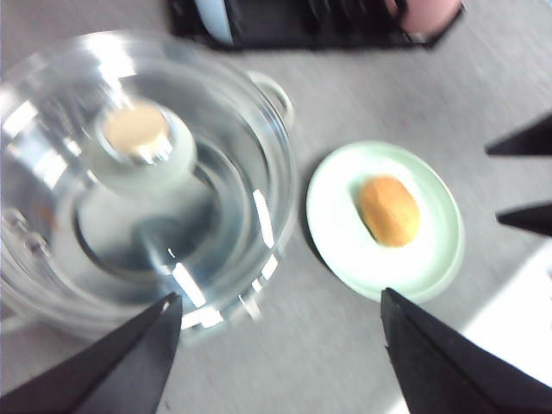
<question>How far off is the point at x=156, y=370 from the point at x=435, y=297 (centimeters)?</question>
<answer>44.1</answer>
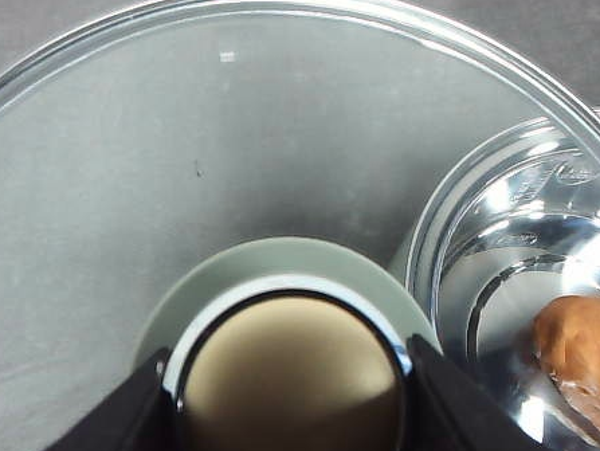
<question>How far off is the point at x=220, y=450 from the point at x=304, y=120 (centimeters)?</question>
<answer>40.9</answer>
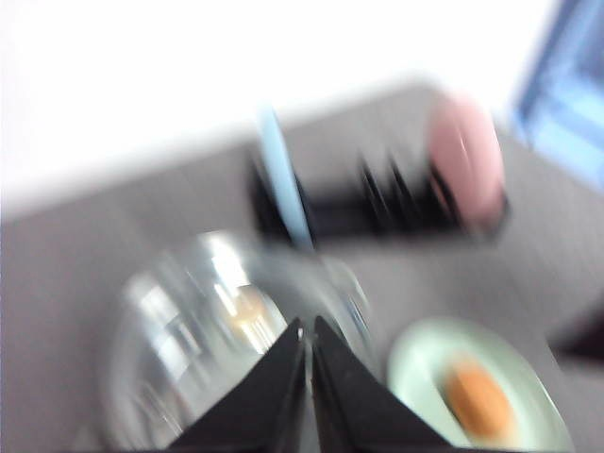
<question>How far off is the point at x=450, y=150 from the point at x=407, y=207 (centimeters)?</question>
<answer>11.9</answer>
